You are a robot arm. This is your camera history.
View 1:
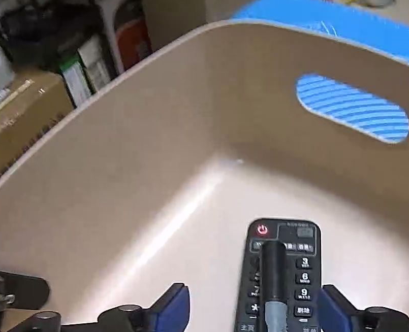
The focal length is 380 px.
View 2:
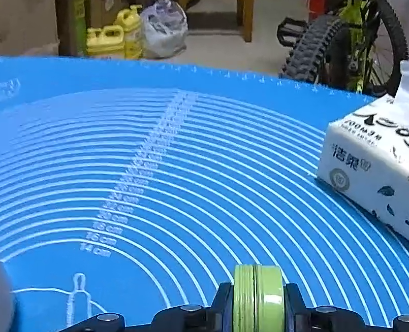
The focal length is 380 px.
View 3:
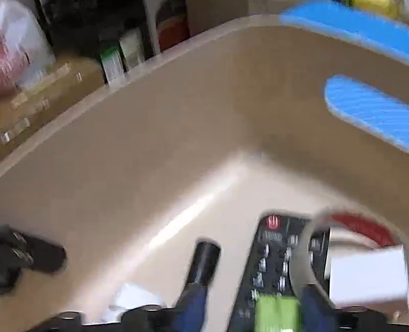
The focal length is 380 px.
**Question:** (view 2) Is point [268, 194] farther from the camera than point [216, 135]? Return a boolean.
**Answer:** false

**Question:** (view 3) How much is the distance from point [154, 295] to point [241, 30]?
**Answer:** 18.6 cm

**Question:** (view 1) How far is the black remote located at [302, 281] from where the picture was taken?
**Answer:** 21.4 cm

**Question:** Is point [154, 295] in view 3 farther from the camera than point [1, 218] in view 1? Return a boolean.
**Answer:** true

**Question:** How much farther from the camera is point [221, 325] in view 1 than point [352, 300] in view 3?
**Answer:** 3.1 cm

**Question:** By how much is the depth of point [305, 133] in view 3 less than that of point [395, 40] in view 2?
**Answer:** 79.7 cm

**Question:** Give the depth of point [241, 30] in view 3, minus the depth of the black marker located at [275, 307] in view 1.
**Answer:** 5.5 cm

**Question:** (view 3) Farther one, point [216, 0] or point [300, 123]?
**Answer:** point [216, 0]

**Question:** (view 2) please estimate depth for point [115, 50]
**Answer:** 132.6 cm

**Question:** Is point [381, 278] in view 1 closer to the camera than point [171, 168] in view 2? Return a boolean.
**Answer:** true

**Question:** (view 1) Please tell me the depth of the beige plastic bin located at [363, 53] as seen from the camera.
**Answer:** 20.7 cm

